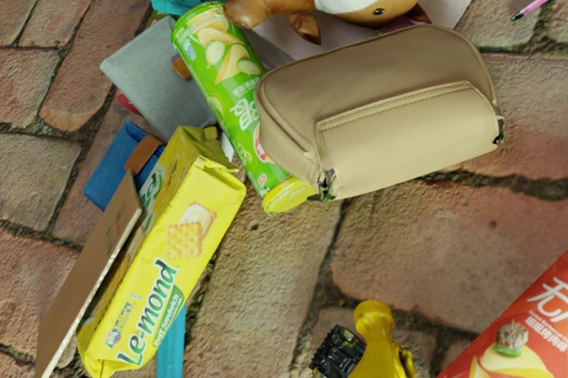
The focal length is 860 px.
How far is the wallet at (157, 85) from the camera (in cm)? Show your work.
Edge pixels: (159, 20), (203, 127)
Physical size across the line of sight ≈ 12.7 cm
Apparent size = sqrt((203 - 159)^2 + (127 - 20)^2) = 116 px
Depth = focal length * physical size / apparent size = 860 * 12.7 / 116 = 94.2 cm
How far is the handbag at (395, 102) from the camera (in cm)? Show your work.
Edge pixels: (260, 144), (490, 74)
Physical size across the line of sight ≈ 20.9 cm
Apparent size = sqrt((490 - 260)^2 + (144 - 74)^2) = 240 px
Depth = focal length * physical size / apparent size = 860 * 20.9 / 240 = 74.9 cm
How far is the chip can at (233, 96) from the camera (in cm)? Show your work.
Edge pixels: (192, 9), (300, 205)
Physical size across the line of sight ≈ 21.9 cm
Apparent size = sqrt((300 - 192)^2 + (205 - 9)^2) = 224 px
Depth = focal length * physical size / apparent size = 860 * 21.9 / 224 = 84.1 cm
